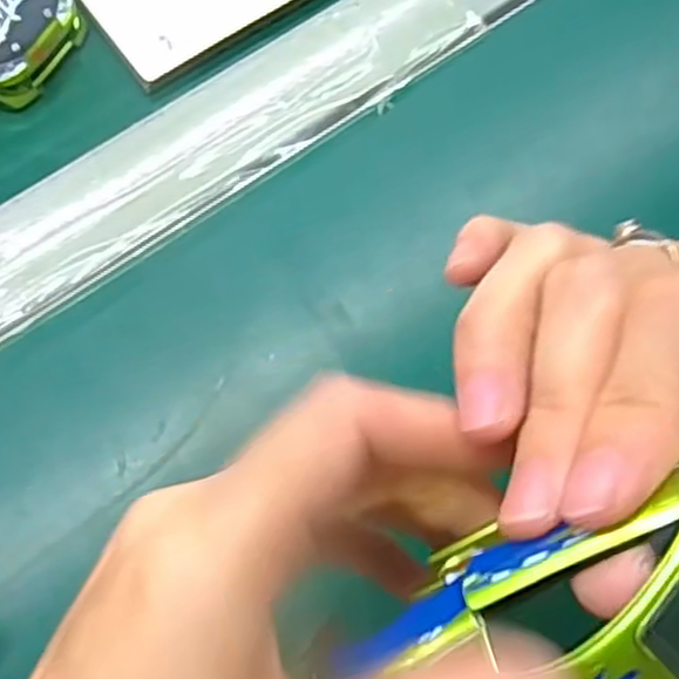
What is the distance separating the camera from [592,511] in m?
0.126

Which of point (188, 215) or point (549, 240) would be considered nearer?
point (549, 240)

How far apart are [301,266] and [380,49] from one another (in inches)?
3.56

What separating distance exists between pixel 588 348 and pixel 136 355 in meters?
0.173

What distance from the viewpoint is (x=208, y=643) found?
125 mm

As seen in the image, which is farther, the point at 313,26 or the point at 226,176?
the point at 313,26

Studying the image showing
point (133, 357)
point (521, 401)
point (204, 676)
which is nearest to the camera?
point (204, 676)

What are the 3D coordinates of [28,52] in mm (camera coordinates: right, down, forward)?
(-112, -102, 299)

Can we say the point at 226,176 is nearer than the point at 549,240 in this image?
No

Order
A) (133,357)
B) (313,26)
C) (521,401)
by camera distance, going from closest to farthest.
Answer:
(521,401), (133,357), (313,26)

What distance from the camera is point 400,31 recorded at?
1.060ft

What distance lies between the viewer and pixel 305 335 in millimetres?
289

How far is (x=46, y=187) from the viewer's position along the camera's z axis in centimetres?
29.1

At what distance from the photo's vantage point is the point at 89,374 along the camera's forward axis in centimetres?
27.0

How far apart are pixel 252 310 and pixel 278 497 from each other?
0.156 m

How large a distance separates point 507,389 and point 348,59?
0.673 feet

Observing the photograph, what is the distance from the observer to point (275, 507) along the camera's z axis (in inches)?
5.31

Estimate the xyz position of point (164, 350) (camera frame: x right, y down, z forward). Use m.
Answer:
(-0.060, 0.004, 0.279)

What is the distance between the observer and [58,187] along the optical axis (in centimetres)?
29.2

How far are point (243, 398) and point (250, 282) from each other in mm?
40

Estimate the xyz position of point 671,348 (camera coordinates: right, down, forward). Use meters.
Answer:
(0.052, 0.002, 0.135)

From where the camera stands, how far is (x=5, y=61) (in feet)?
0.971
